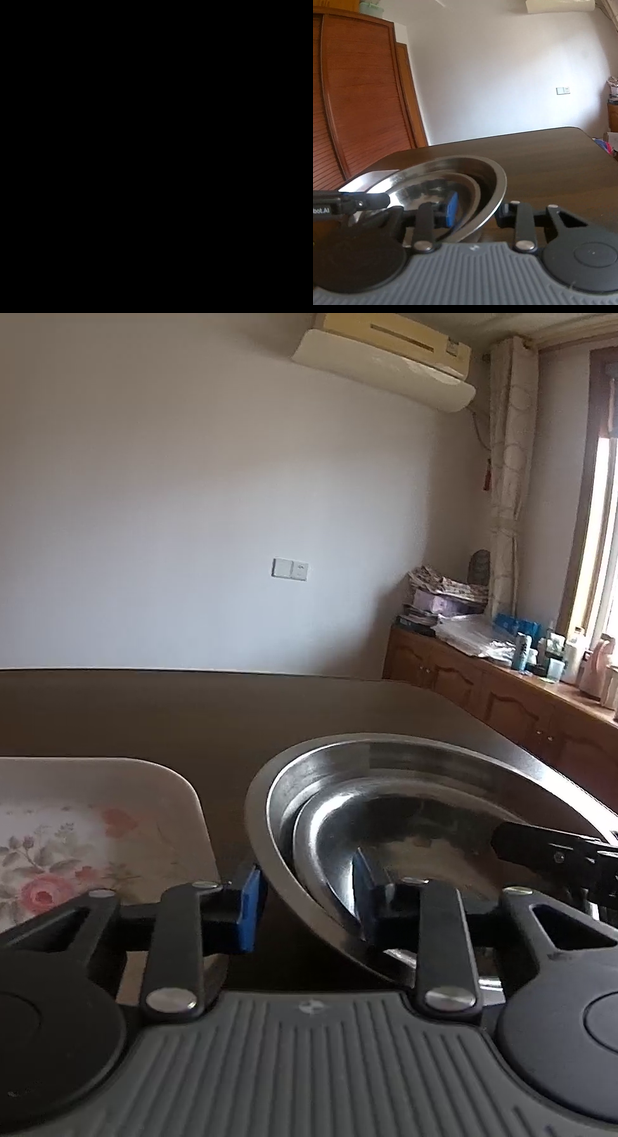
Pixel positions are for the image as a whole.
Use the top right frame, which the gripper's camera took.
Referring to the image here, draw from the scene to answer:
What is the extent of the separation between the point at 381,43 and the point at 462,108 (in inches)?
50.76

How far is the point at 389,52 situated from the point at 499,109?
1.36 m

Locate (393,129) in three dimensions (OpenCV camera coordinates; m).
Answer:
(-0.544, -0.169, 1.226)

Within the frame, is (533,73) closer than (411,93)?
Yes

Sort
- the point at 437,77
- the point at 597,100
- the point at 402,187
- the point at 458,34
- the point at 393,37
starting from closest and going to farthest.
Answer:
the point at 402,187, the point at 393,37, the point at 597,100, the point at 458,34, the point at 437,77

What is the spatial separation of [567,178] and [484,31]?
6.874ft

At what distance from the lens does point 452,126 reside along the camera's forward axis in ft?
7.57

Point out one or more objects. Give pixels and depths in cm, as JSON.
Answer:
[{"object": "wooden cabinet", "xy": [344, 93], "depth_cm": 83.0}]

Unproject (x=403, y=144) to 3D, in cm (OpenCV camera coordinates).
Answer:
(-49.0, -6.2, 132.4)

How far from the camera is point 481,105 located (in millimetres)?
2055

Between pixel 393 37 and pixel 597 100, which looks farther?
pixel 597 100

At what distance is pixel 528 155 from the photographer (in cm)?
32.6

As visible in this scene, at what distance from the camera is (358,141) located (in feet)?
3.04

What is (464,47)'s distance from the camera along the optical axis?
1.87m

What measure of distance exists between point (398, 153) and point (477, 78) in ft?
5.42

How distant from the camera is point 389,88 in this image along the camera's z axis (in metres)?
1.20

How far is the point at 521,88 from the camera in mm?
1805

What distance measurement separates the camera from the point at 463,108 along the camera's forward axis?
215.6 centimetres
